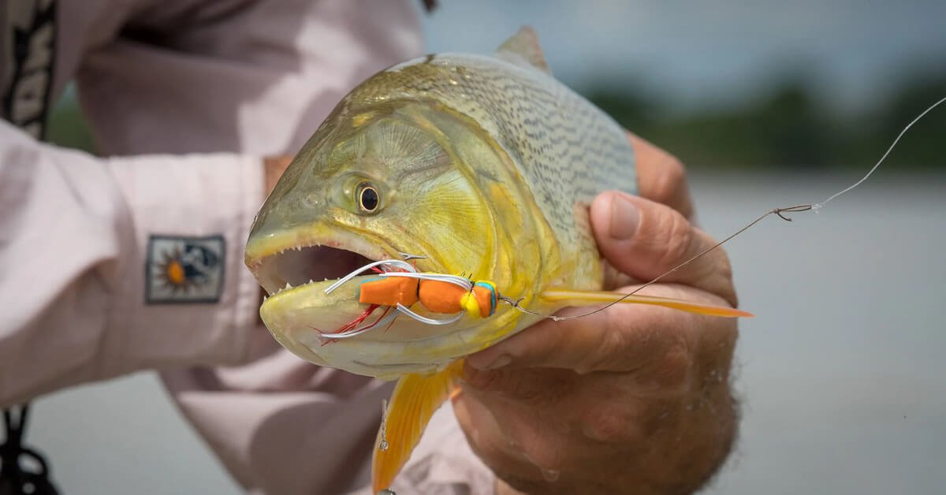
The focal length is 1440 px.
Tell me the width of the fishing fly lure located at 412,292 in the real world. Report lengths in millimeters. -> about 23 millimeters
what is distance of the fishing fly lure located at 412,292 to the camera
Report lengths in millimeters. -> about 499 millimeters
